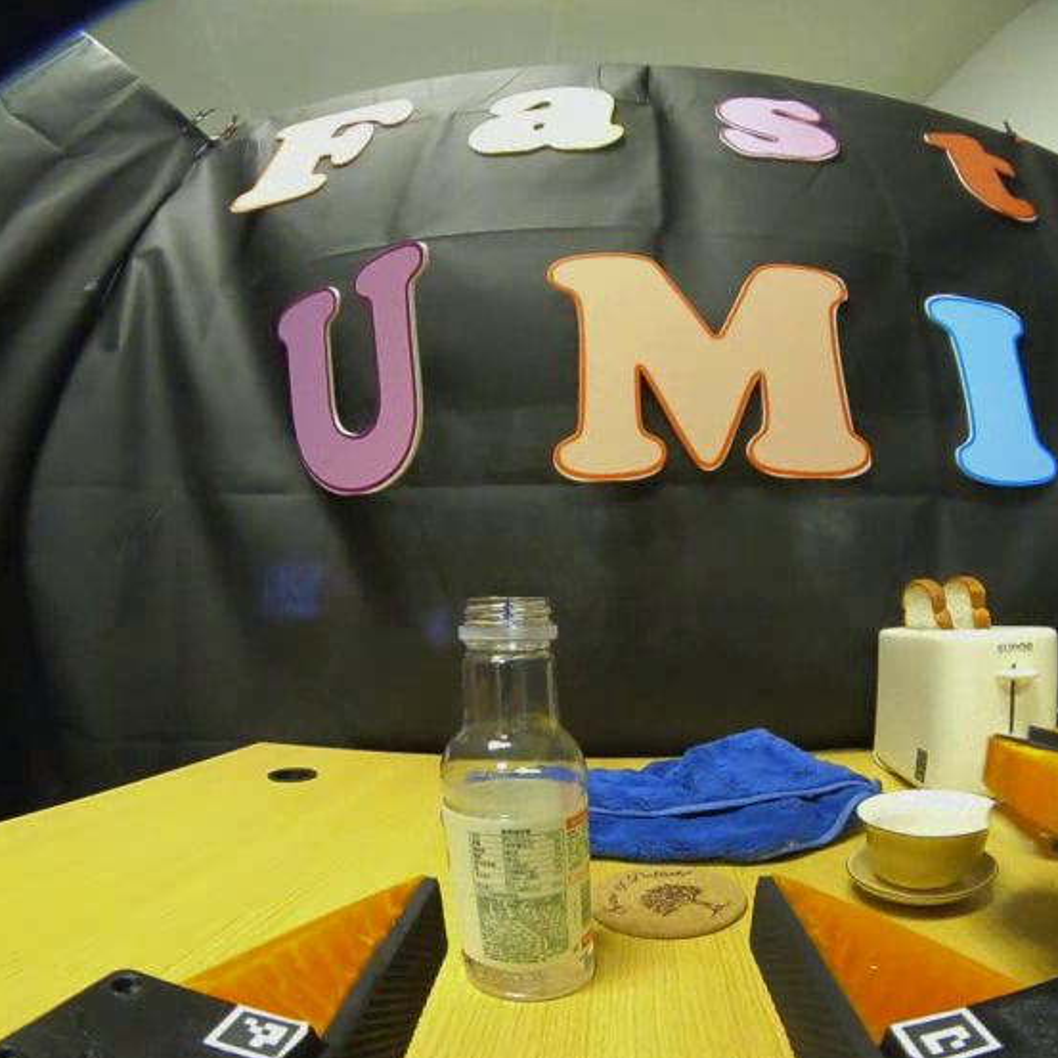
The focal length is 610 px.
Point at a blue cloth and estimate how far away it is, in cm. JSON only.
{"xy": [745, 800], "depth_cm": 45.4}
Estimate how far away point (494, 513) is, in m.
0.703
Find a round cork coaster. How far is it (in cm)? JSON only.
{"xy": [659, 902], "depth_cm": 34.8}
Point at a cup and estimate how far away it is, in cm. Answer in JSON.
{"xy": [932, 863], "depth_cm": 29.7}
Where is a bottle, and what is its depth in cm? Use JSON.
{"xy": [515, 768], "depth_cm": 24.4}
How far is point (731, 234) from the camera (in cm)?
65.7
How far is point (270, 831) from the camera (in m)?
0.450
